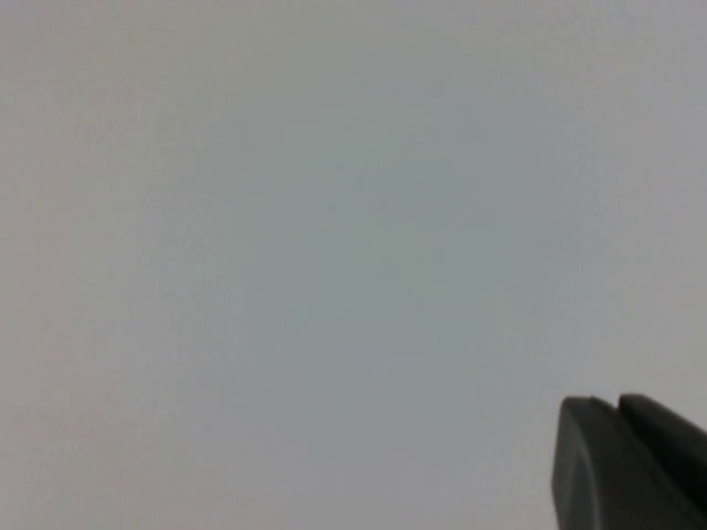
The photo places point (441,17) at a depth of 39.8 centimeters.
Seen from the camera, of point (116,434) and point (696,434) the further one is point (116,434).
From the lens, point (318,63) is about 40.2 centimeters away.
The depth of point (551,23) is 39.5 centimeters.
